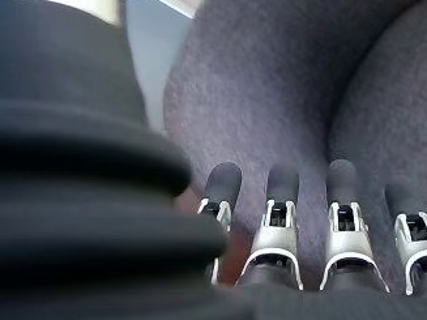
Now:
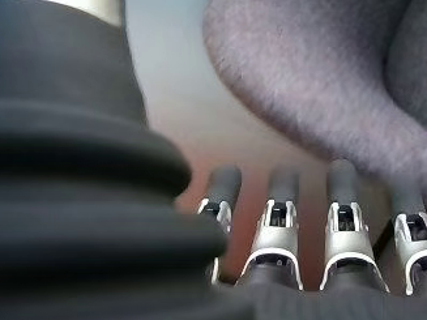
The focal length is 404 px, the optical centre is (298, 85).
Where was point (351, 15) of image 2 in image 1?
[300, 86]
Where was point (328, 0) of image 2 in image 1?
[279, 73]
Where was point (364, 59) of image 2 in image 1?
[308, 129]
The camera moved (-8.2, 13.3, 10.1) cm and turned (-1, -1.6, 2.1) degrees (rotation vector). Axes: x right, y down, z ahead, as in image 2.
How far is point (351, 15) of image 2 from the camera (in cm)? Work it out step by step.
In image 1: (300, 86)
Lens distortion: small
Without the rotation = (300, 86) rotated by (1, 1.6, -2.1) degrees = (311, 79)
Shift in y = 79 - 15 = 64 px
Pixels from centre = 79 - 85 = -6 px
Depth = (focal length · move down - pixels from centre · move ahead) / shift = (404 · 13.3 - (-6) · 10.1) / 64 = (5373.2 - (-60.6)) / 64 = 5433.8 / 64 = 84.9 cm
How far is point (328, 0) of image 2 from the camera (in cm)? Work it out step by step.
In image 1: (279, 73)
Lens distortion: small
Without the rotation = (279, 73) rotated by (1, 1.6, -2.1) degrees = (290, 66)
Shift in y = 66 - 0 = 66 px
Pixels from centre = 66 - 85 = -19 px
Depth = (focal length · move down - pixels from centre · move ahead) / shift = (404 · 13.3 - (-19) · 10.1) / 66 = (5373.2 - (-191.9)) / 66 = 5565.1 / 66 = 84.3 cm
